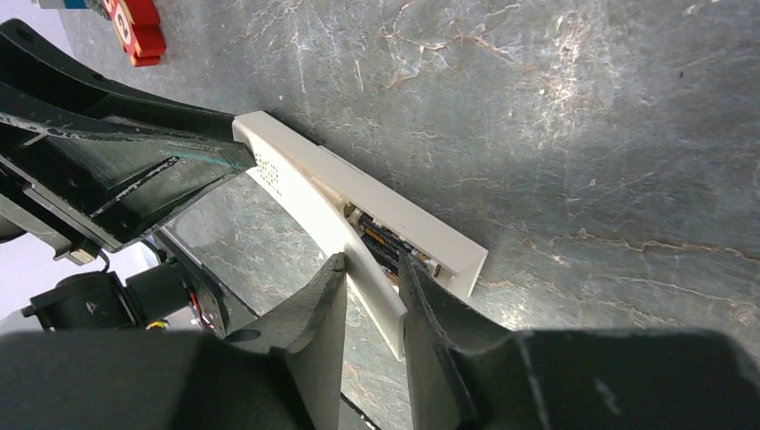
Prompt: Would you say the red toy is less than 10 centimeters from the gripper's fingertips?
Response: no

